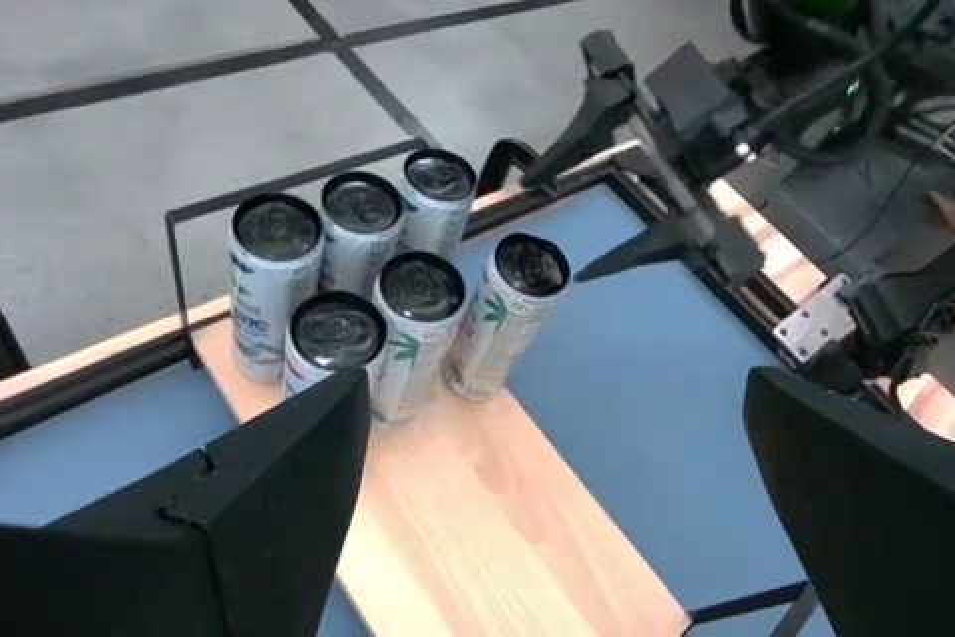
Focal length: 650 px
Is the sixth can beyond where the jaws end up after a 22cm advance along their pointing direction? yes
